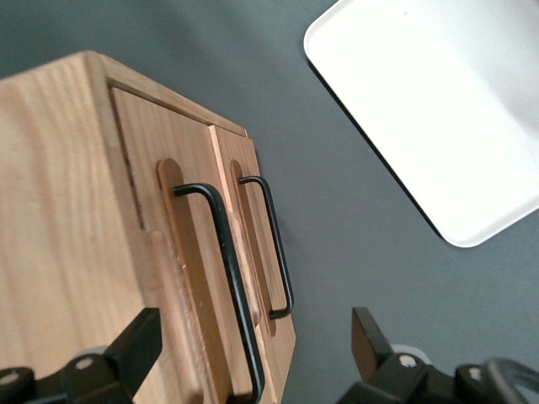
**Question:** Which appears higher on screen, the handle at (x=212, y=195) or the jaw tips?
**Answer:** In the photo, the handle at (x=212, y=195) appears higher than the jaw tips.

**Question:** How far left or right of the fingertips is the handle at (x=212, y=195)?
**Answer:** For the handle at (x=212, y=195): 33 mm left.

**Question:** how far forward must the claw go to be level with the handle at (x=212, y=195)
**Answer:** Looks like 78 mm.

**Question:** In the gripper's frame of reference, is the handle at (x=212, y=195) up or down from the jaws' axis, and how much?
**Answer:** Moving 48 mm up aligns it.

